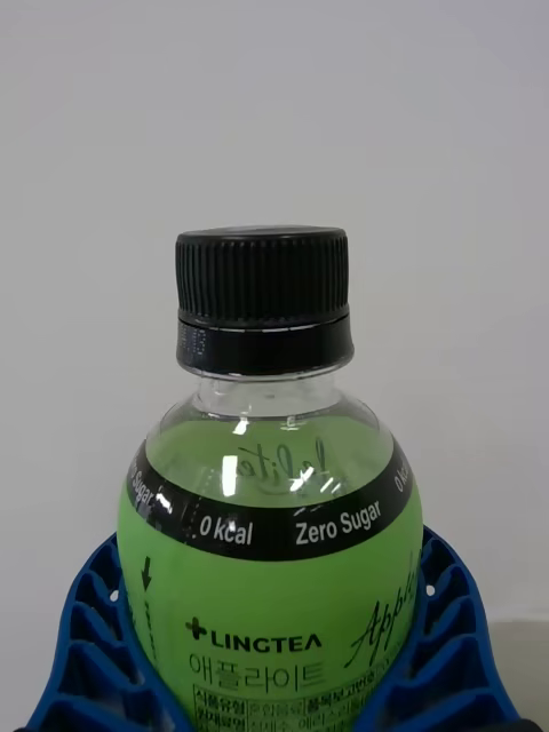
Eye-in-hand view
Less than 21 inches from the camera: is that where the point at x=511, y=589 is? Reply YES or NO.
YES
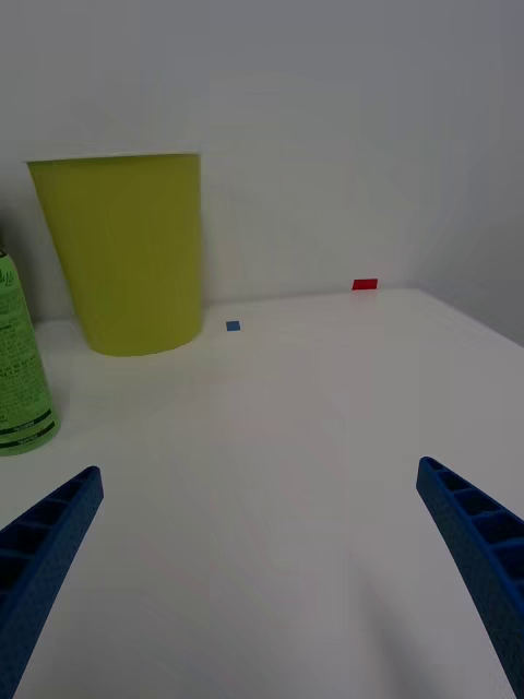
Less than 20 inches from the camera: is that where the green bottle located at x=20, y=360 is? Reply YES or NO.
YES
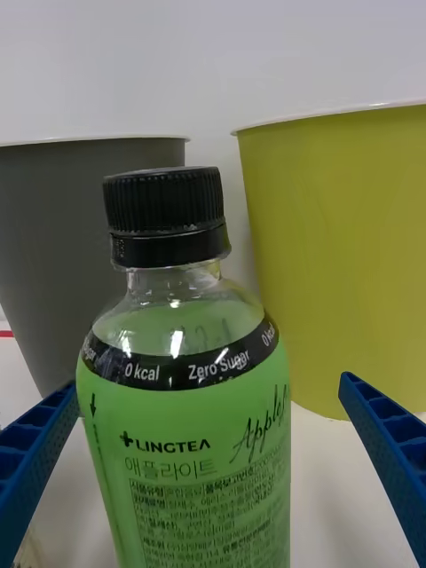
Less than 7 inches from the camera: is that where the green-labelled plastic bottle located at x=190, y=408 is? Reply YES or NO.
YES
